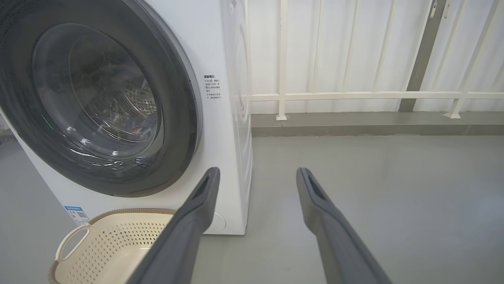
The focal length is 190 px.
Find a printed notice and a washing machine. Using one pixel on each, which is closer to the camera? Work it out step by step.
Printed notice: pixel (212, 83), depth ~ 37.0 cm
Washing machine: pixel (125, 74), depth ~ 41.0 cm
Compare the depths: 37.0 < 41.0
Answer: printed notice
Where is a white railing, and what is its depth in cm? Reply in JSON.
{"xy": [462, 94], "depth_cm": 111.6}
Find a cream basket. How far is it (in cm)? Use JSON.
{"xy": [102, 260], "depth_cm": 50.8}
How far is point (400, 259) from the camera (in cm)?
49.7
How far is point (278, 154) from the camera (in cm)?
101.6
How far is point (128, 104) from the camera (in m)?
0.46
